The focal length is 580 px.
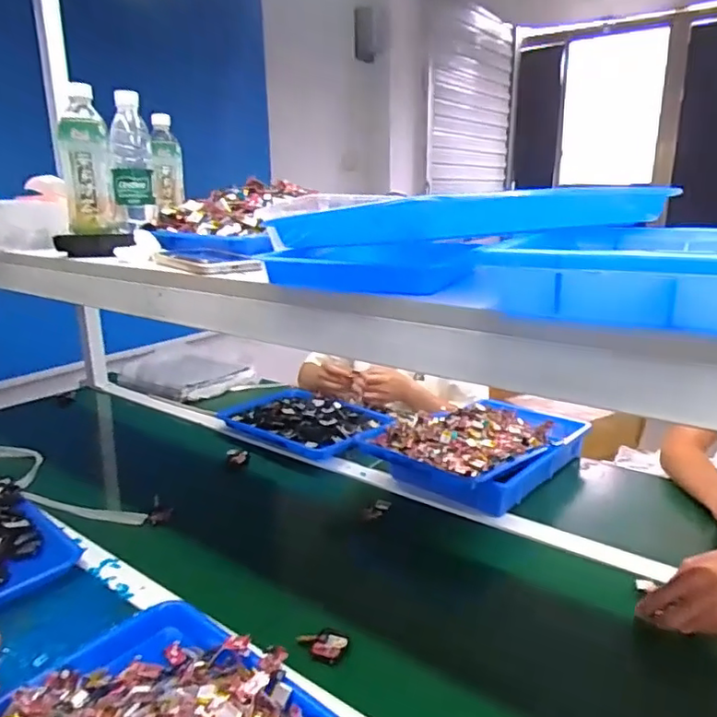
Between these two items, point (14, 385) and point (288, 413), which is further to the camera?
point (14, 385)

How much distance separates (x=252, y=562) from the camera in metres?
0.99

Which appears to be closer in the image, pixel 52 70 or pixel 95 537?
pixel 95 537

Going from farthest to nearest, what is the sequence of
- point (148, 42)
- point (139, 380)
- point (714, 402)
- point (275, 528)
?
1. point (148, 42)
2. point (139, 380)
3. point (275, 528)
4. point (714, 402)

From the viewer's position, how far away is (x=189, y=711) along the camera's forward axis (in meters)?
0.51

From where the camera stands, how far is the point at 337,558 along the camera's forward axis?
105.0cm

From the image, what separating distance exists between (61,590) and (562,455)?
0.79 metres

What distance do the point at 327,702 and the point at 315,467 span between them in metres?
0.50

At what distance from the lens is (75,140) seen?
74.0cm

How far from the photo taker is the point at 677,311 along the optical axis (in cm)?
32.2

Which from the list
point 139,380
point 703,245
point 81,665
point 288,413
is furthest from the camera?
point 139,380

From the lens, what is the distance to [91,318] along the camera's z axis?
1.40m

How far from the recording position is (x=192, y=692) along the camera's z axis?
20.65 inches

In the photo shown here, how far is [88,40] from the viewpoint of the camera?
137.2 cm

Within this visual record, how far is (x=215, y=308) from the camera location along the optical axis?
1.876ft

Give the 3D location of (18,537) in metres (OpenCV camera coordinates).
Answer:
(-0.479, 0.253, 0.822)

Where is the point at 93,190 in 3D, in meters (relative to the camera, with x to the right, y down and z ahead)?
(-0.348, -0.221, 0.765)

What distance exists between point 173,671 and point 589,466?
793 millimetres

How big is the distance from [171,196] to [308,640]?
0.75 metres

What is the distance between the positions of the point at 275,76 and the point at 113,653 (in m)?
2.42

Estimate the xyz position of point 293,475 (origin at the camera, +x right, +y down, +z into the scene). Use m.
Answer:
(-0.116, 0.208, 1.038)

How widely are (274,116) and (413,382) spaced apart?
181.0 cm

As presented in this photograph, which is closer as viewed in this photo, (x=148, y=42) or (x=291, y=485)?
(x=291, y=485)
